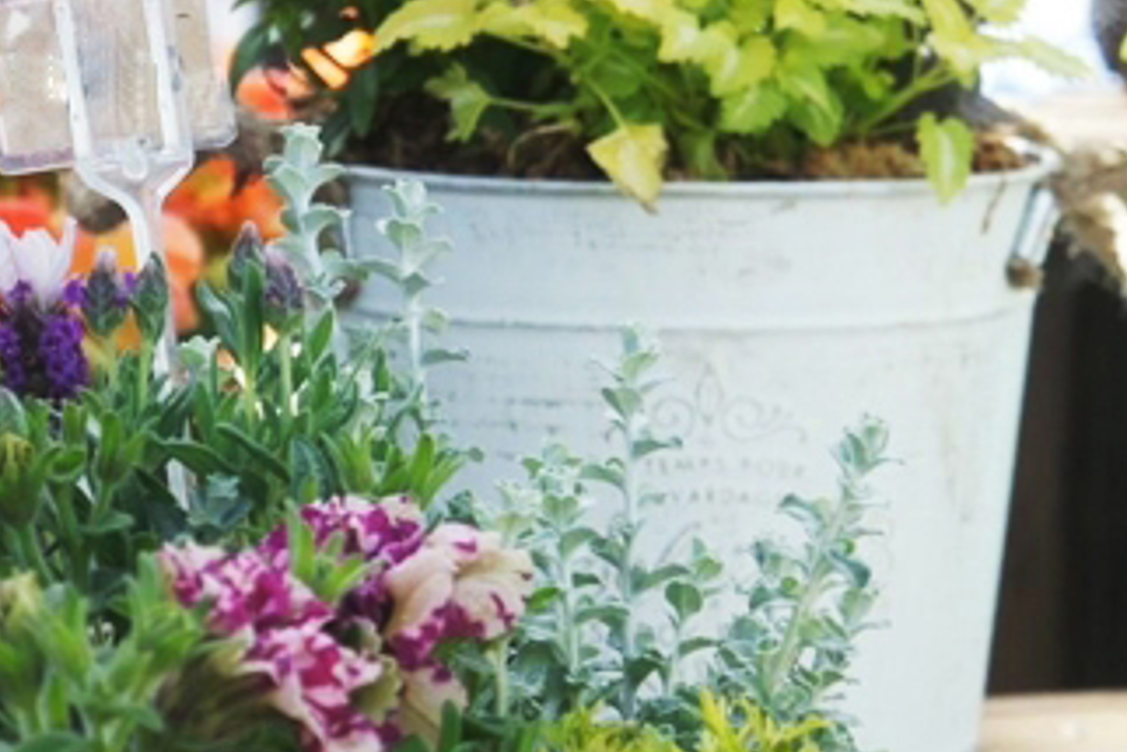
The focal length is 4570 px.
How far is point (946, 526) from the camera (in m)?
1.515
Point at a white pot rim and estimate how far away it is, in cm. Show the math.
Pixel: (712, 187)
Endpoints: (348, 173), (1062, 159)
Span in the image = sqrt((1062 - 348)^2 + (173 - 159)^2) = 714 px
True span: about 22.6 cm
Depth = focal length * true span / span in the image = 4570 * 22.6 / 714 = 144.7 cm
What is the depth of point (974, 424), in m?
1.522
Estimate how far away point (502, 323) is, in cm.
145.6
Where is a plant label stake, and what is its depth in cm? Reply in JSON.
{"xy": [103, 89], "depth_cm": 121.8}
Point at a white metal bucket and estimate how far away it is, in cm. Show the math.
Pixel: (771, 389)
Endpoints: (358, 173), (995, 564)
Span in the image = sqrt((995 - 358)^2 + (564 - 173)^2) = 747 px
True span: about 24.0 cm
Depth = focal length * true span / span in the image = 4570 * 24.0 / 747 = 146.8 cm
